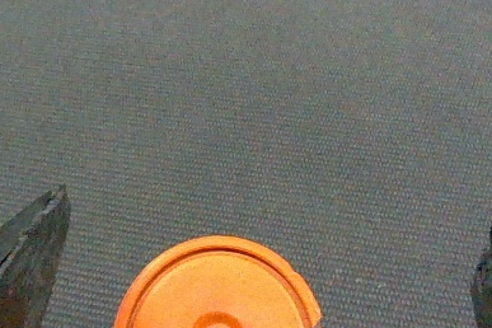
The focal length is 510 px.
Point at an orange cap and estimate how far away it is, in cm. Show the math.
Location: (218, 313)
Edge pixels: (118, 311), (319, 311)
Apparent span = 319 - 118 = 201 px
Physical span: about 4.3 cm
Distance = focal length * physical span / apparent span = 510 * 4.3 / 201 = 10.9 cm
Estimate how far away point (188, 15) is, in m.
0.278
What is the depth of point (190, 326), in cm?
10.7
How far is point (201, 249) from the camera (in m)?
0.117
